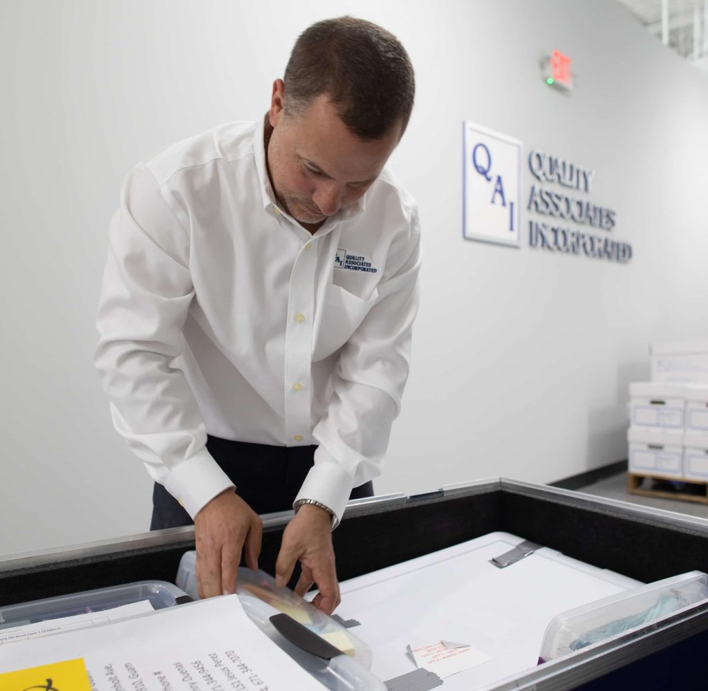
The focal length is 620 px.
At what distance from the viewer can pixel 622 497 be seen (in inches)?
150

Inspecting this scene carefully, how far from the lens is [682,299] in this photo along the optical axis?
5.14 m

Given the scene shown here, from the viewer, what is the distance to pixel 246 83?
2326 millimetres

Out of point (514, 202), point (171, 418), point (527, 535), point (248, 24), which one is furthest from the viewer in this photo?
point (514, 202)

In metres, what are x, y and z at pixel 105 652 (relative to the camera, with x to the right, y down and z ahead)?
(-0.22, 0.28, 0.55)

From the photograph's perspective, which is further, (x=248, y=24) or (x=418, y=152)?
(x=418, y=152)

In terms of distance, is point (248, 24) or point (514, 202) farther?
point (514, 202)

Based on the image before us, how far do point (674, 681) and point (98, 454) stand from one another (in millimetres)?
1810

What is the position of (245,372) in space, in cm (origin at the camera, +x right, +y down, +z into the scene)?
(-19, 5, 109)

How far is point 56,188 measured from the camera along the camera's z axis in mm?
1908

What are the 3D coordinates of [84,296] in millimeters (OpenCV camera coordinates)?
(-863, -158, 1978)

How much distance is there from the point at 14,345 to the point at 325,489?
1.37 m

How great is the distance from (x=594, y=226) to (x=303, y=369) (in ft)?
11.7

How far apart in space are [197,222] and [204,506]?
0.43 meters

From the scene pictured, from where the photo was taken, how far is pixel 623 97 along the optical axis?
14.3ft

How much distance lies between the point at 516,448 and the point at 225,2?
8.72ft

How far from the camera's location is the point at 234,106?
229cm

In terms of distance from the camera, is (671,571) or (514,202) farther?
(514,202)

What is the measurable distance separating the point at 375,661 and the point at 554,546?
489mm

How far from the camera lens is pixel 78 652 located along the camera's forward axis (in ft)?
1.81

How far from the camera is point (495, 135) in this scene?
10.9 ft

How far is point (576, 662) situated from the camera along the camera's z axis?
525mm

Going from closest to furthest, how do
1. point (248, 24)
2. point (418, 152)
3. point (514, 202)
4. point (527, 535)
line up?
1. point (527, 535)
2. point (248, 24)
3. point (418, 152)
4. point (514, 202)
